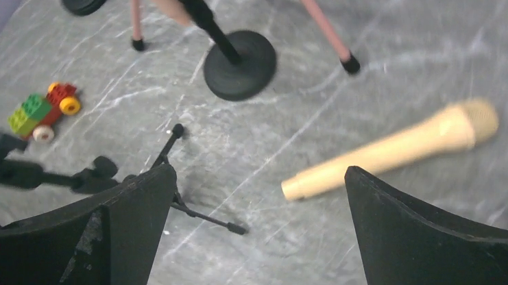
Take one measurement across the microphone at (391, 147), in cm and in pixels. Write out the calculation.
Actual size: about 21.8 cm
Endpoints: (294, 176), (497, 116)
Apparent size = sqrt((497 - 294)^2 + (176 - 116)^2) = 212 px
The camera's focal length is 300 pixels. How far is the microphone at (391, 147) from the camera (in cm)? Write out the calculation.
Depth = focal length * actual size / apparent size = 300 * 21.8 / 212 = 30.8 cm
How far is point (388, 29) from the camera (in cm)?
39.2
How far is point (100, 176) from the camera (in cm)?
25.8
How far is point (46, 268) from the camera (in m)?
0.07
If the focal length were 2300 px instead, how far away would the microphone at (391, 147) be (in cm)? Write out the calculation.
Depth = focal length * actual size / apparent size = 2300 * 21.8 / 212 = 236.5 cm
